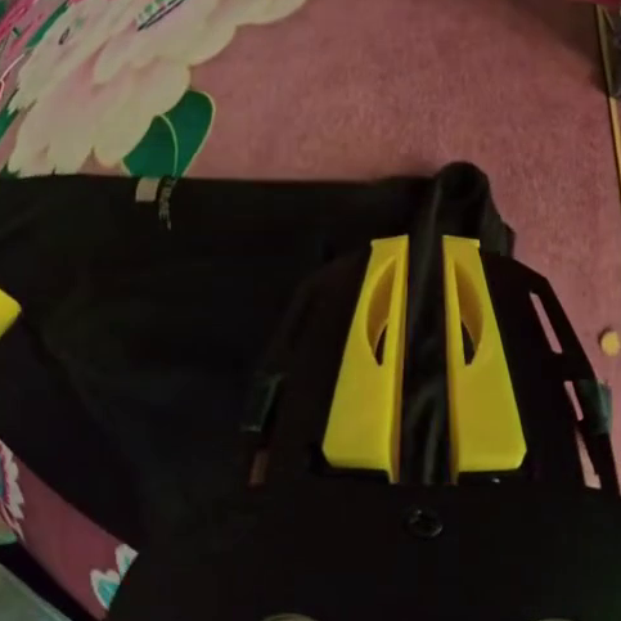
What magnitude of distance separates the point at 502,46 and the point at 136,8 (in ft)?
2.227

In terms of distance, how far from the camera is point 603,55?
0.225 metres

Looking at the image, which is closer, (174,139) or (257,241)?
(257,241)

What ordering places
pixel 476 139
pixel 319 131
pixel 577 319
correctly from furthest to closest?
pixel 319 131
pixel 476 139
pixel 577 319

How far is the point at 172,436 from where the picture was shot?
294mm

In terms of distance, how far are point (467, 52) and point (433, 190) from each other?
0.634 ft

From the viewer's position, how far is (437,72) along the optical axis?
0.931 feet

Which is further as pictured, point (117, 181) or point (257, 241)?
point (117, 181)

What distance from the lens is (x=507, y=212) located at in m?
0.240

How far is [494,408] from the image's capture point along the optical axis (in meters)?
0.065

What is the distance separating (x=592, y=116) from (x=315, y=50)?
305 millimetres

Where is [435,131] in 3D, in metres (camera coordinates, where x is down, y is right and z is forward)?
(-0.155, 0.103, 0.272)

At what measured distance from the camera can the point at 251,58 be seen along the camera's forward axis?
14.34 inches

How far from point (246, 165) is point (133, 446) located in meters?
0.274

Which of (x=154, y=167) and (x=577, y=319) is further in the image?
(x=154, y=167)

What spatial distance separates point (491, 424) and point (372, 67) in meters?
0.364

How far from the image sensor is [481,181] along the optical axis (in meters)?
0.223

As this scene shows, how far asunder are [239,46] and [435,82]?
258mm

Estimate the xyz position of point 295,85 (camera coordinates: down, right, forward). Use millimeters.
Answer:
(-229, -28, 332)

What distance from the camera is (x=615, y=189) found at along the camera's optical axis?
209 mm

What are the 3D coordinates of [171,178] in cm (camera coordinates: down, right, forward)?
(-12.4, -14.5, 34.2)

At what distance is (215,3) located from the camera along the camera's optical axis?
0.428m

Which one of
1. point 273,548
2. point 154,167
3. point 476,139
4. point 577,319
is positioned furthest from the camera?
point 154,167
